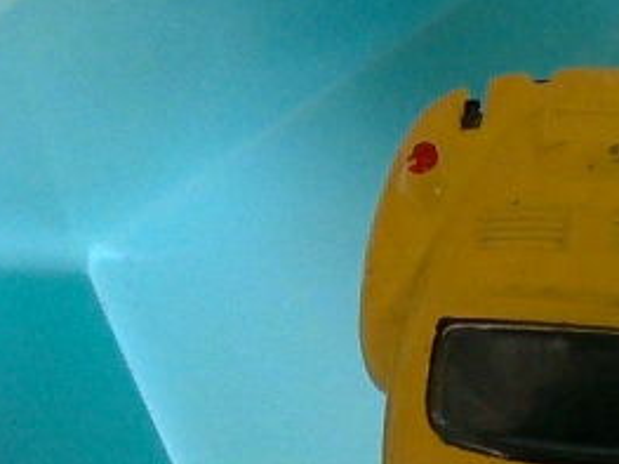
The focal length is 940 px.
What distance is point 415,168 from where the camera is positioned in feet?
0.31

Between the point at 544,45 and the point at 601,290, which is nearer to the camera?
the point at 601,290

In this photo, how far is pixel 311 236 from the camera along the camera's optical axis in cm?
28.0

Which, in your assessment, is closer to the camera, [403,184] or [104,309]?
[403,184]

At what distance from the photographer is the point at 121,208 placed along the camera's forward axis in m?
0.29

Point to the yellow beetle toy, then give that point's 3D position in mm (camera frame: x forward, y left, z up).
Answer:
[587,458], at (76, -24, -19)

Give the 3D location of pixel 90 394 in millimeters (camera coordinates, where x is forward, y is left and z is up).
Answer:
(272, 60, -46)

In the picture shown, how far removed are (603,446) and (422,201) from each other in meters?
0.03

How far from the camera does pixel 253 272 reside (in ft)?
0.95

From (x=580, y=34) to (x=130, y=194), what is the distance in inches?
5.24

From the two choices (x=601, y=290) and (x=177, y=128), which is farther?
(x=177, y=128)

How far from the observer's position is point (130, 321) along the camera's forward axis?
0.30 m

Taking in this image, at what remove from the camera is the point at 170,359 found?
29.7 cm

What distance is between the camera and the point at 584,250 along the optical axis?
80 millimetres

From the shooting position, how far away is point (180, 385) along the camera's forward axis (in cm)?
29.5

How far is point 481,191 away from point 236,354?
212 mm

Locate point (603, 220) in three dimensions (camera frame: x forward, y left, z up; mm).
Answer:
(81, -26, 1)

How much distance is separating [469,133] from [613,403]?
31mm
